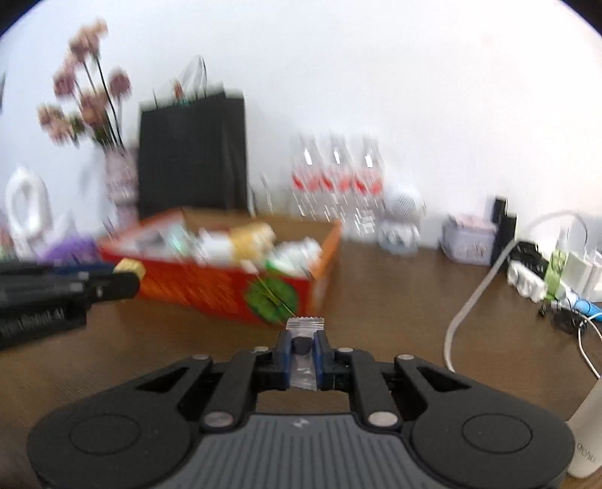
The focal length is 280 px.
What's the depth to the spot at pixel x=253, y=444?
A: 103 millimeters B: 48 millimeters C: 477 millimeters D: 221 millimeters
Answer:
B
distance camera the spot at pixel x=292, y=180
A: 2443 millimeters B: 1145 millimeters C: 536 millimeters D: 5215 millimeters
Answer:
C
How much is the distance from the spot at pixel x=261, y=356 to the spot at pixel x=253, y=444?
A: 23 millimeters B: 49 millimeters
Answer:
B
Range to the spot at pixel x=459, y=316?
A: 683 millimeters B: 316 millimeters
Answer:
B
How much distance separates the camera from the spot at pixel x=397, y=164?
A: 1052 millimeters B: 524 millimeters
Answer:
B
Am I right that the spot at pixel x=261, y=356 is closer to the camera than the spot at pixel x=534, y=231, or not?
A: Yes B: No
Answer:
A
